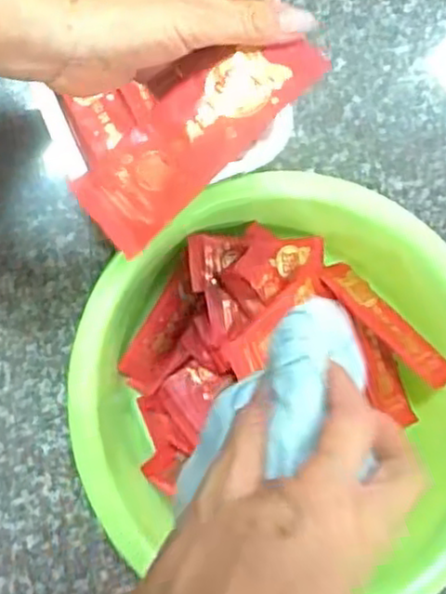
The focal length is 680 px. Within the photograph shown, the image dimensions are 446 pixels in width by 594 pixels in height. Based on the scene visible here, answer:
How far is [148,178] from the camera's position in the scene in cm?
32.2

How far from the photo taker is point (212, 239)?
0.59 m

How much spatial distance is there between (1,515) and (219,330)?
0.26m

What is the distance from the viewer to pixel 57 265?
636mm

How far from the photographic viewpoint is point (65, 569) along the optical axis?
25.11 inches

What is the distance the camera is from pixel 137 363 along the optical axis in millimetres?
607

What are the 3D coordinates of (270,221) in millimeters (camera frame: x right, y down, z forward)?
(41, -70, 614)

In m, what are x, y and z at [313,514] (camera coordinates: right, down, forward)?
(0.032, 0.078, 0.286)

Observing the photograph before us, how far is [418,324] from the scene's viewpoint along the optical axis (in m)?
0.63

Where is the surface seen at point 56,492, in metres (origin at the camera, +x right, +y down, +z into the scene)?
(-0.151, 0.167, 0.637)

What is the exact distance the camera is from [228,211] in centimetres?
57.6

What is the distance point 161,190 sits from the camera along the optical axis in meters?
0.32

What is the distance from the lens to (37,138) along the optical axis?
62.7 cm
